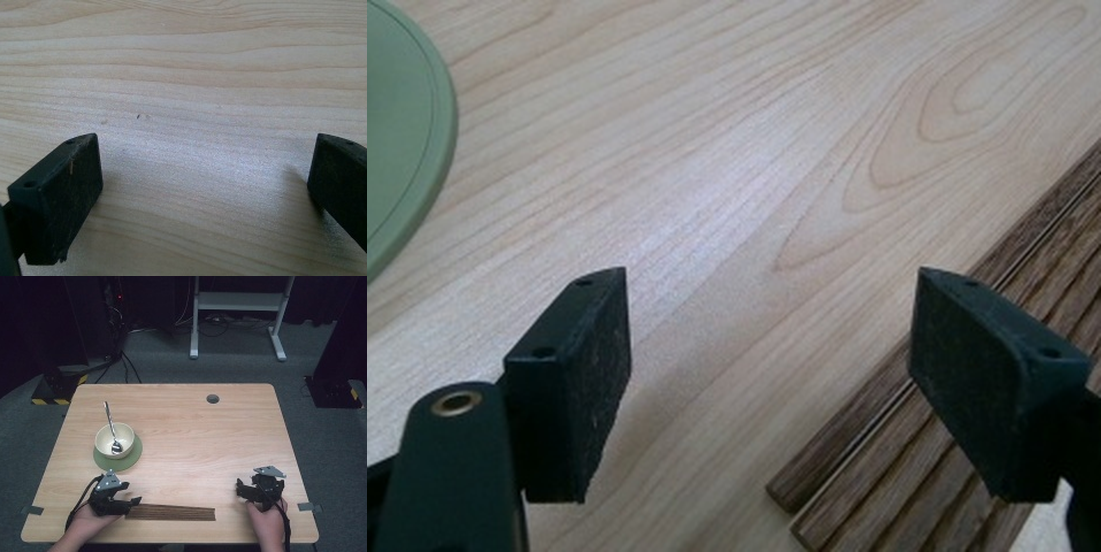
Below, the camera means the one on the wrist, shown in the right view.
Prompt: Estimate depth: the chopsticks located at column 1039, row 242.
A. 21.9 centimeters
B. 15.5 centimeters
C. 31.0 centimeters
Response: B.

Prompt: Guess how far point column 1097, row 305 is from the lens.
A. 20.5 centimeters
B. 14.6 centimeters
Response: B.

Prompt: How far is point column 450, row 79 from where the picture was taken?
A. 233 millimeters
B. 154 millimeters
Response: B.

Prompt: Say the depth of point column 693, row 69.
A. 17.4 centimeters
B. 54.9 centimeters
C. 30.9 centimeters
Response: A.

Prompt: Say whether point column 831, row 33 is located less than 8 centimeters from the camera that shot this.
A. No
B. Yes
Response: A.

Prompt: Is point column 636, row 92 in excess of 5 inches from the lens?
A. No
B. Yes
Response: B.

